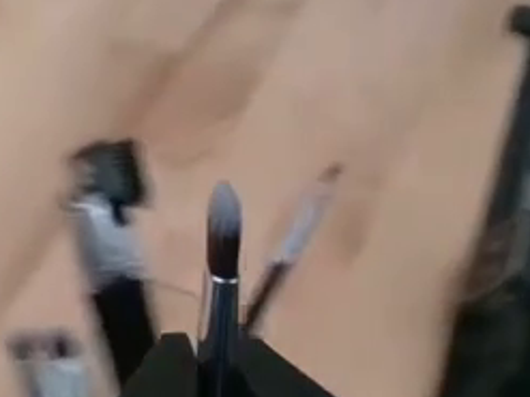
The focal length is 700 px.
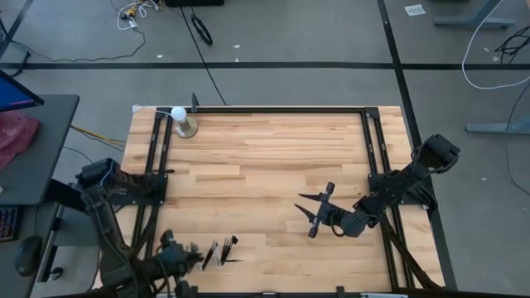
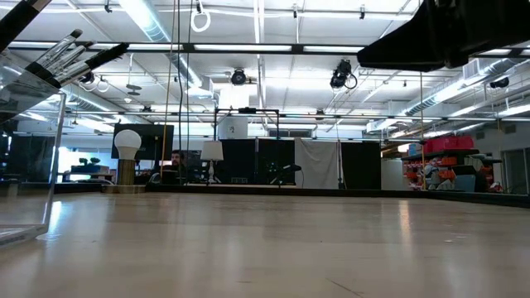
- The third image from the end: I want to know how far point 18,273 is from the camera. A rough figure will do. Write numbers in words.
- Three hundred sixteen millimetres
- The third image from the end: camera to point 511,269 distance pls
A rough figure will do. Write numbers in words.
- Three hundred thirty-nine millimetres
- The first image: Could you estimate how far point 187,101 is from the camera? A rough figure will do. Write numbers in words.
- Four hundred nine millimetres
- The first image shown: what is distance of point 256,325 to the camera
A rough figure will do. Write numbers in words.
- Three hundred thirty-eight millimetres
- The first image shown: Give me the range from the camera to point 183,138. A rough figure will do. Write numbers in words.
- Three hundred ninety-three millimetres
